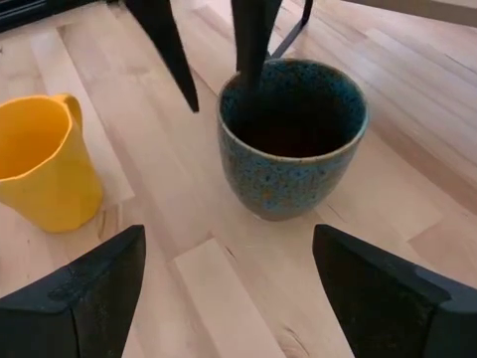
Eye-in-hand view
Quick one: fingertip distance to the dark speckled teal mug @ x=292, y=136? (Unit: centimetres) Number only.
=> 19.7
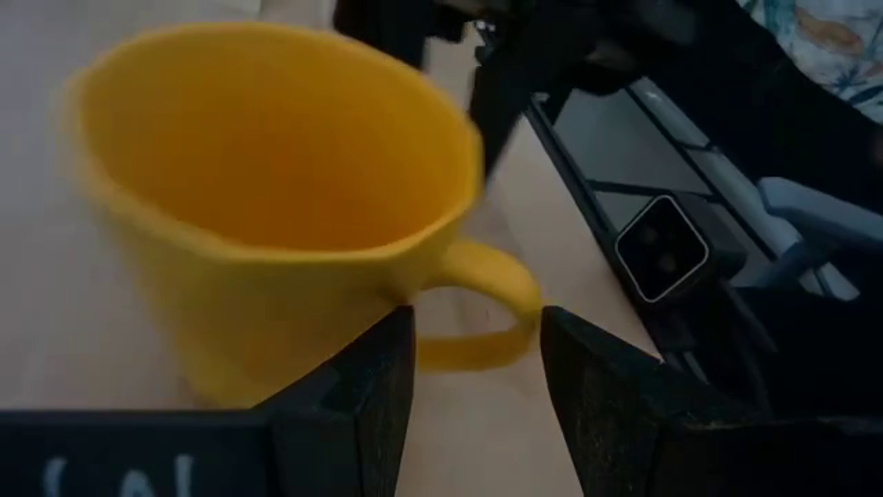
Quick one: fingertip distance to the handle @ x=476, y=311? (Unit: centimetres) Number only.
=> 9.5
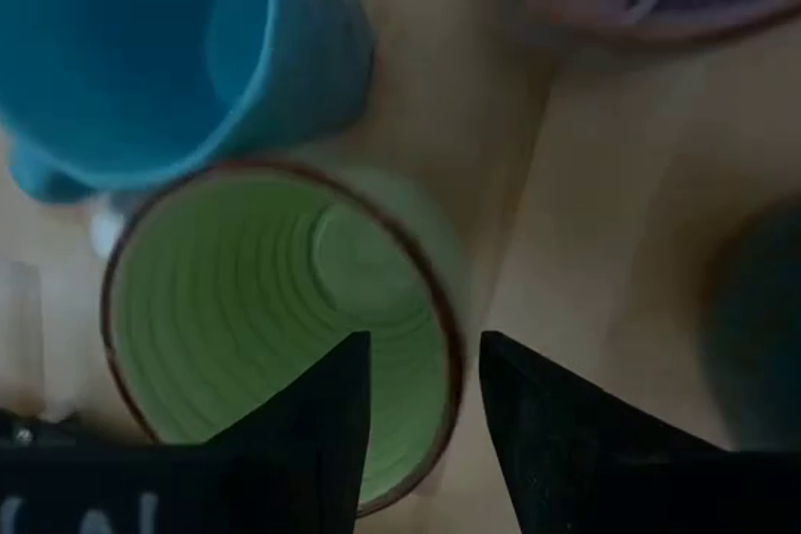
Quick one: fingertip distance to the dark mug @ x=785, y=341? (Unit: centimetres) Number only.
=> 15.0
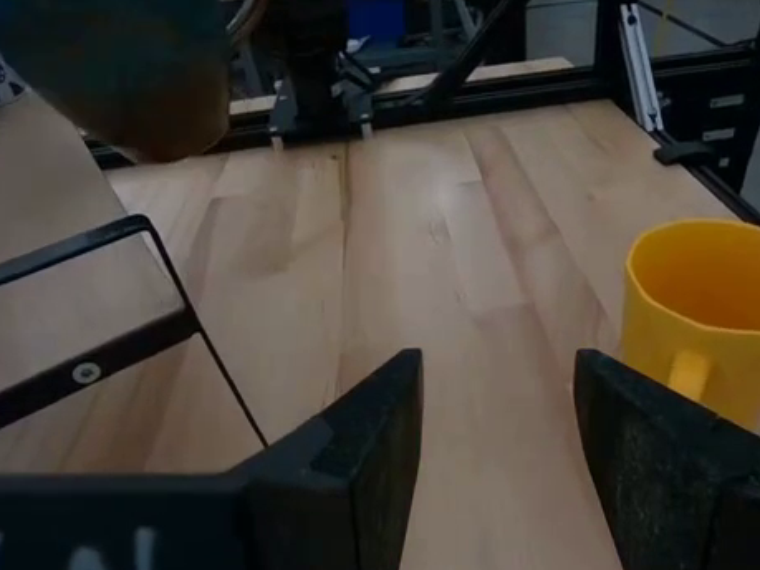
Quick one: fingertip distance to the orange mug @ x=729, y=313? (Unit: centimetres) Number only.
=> 23.4
